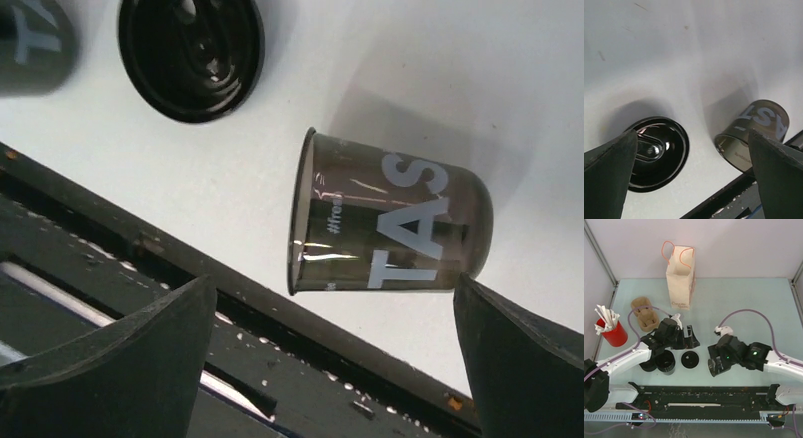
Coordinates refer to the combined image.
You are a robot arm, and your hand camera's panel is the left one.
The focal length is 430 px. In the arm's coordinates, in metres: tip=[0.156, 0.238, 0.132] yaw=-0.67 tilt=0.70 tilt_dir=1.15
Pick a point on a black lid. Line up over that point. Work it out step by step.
Black lid: pixel (192, 52)
Spot straight below the gripper: (351, 260)
Gap right in the image ≈ -0.111 m
Gap up in the image ≈ 0.103 m
Image right, in the arm's axes = (cos(yaw), sin(yaw)) = (cos(-0.67), sin(-0.67)) = (0.784, -0.621)
Image up, in the arm's axes = (-sin(yaw), cos(yaw)) = (0.621, 0.784)
Move = gap right × image right + gap up × image up = -0.111 × (0.784, -0.621) + 0.103 × (0.621, 0.784) = (-0.023, 0.150) m
New position = tip + move = (0.156, 0.238) + (-0.023, 0.150) = (0.133, 0.388) m
Distance to move = √((-0.023)² + 0.150²) = 0.152 m
Lined up to begin with (within 0.02 m)? 0.152 ≥ 0.02, so no
